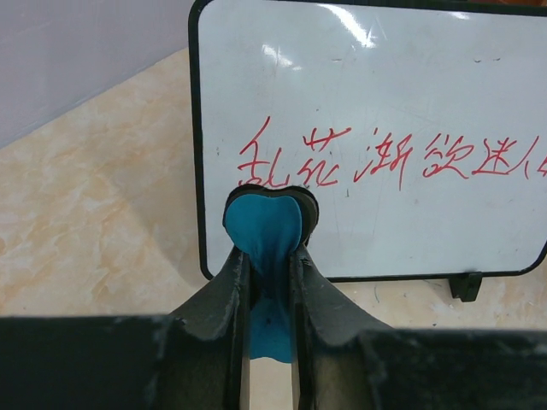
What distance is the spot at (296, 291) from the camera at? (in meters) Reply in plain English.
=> Along the camera's viewing axis, the spot at (296, 291) is 0.099 m out.
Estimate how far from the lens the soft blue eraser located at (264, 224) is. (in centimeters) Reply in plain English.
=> From the viewpoint of this photo, the soft blue eraser located at (264, 224) is 12.7 cm away.
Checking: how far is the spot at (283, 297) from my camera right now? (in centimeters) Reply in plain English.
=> The depth of the spot at (283, 297) is 13.1 cm.
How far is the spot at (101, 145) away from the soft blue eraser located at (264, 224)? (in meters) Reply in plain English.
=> In the real scene, the spot at (101, 145) and the soft blue eraser located at (264, 224) are separated by 0.296 m, point to point.
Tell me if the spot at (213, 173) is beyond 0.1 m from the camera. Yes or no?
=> yes
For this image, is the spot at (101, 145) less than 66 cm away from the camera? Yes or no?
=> yes
